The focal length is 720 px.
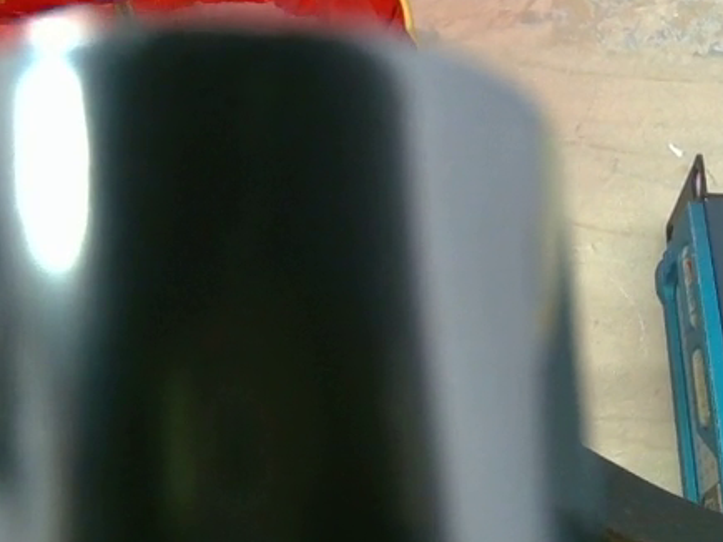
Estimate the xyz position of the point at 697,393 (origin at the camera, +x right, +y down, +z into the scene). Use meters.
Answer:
(0.099, 0.036, 0.215)

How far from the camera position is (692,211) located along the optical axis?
0.784 ft

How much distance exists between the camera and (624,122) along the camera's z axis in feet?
1.059

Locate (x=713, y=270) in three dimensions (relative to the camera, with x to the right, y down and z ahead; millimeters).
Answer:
(108, 0, 226)

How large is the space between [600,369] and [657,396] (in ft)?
0.066

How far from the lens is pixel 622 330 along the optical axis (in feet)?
0.866

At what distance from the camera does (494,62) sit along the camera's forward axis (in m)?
0.351

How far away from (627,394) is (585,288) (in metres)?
0.045

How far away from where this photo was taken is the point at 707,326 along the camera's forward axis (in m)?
0.215

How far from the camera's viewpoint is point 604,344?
0.856 ft

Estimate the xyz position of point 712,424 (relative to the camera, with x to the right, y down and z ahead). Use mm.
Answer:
(97, 43, 202)

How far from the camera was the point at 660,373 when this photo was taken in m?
0.253

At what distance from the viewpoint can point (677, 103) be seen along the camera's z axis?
326 mm

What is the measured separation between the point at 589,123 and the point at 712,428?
16.3cm

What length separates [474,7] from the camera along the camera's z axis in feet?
1.241

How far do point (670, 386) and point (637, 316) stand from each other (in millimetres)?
29

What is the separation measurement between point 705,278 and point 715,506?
0.224ft
